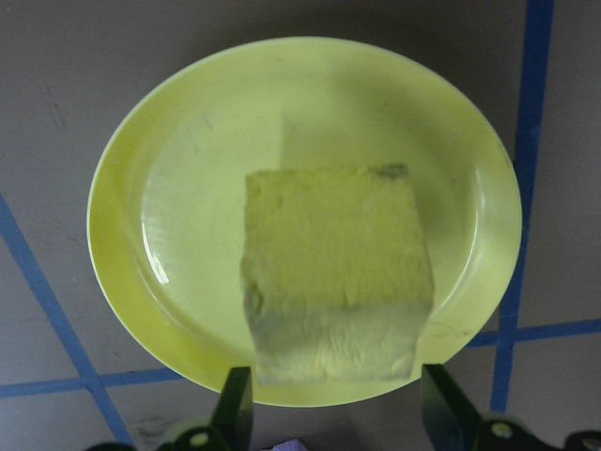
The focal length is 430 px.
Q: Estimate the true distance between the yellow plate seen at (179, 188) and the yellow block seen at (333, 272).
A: approx 8.9 cm
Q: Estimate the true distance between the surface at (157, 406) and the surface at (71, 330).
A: approx 7.1 cm
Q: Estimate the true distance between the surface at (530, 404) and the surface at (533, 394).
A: approx 1.0 cm
